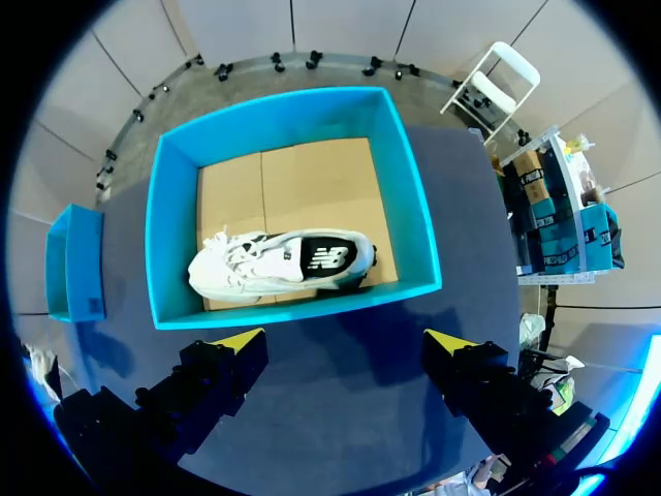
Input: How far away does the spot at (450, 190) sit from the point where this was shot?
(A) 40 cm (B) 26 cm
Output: (A)
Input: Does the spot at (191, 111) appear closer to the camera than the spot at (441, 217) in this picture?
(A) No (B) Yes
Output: (A)
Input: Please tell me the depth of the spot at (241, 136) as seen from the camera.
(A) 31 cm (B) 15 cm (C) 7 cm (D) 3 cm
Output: (A)
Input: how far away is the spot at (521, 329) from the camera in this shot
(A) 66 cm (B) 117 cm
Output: (B)
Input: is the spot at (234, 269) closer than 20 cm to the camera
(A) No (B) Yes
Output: (A)
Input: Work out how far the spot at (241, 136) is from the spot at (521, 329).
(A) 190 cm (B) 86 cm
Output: (A)
